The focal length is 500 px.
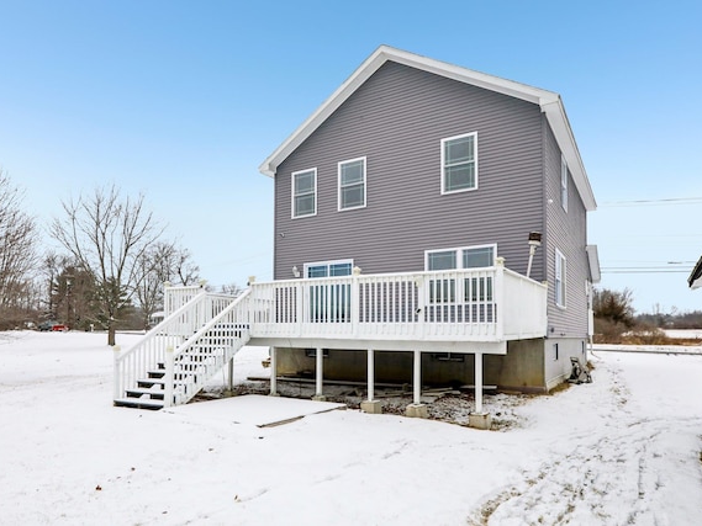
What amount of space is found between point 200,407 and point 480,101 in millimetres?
9025

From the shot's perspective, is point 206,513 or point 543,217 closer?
point 206,513

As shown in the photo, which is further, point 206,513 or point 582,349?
point 582,349

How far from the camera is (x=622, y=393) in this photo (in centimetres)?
1198

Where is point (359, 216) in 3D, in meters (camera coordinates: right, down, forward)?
(0.22, -1.23, 13.24)

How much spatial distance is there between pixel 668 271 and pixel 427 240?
124ft

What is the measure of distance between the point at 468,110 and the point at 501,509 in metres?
9.46

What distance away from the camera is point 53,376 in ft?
50.6

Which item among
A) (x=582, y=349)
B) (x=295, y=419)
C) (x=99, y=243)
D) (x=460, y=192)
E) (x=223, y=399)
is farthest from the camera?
(x=99, y=243)

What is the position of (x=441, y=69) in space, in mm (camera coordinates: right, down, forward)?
(2168, -4670, 12158)

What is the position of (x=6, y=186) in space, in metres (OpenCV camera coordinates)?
(-10.37, -2.30, 14.92)

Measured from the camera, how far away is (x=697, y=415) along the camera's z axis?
31.4 ft

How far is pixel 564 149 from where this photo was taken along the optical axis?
1279 centimetres

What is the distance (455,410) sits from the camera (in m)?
9.55

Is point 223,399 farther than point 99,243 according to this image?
No

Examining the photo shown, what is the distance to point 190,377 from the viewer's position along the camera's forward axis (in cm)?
924

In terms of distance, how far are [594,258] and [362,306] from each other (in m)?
12.0

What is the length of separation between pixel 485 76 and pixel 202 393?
31.8ft

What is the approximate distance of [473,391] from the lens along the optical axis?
1138 centimetres

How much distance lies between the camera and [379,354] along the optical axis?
505 inches

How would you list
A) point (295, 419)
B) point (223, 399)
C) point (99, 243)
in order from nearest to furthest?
point (295, 419) → point (223, 399) → point (99, 243)

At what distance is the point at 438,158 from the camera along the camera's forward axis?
12.3 m

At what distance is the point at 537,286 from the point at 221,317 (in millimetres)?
6515
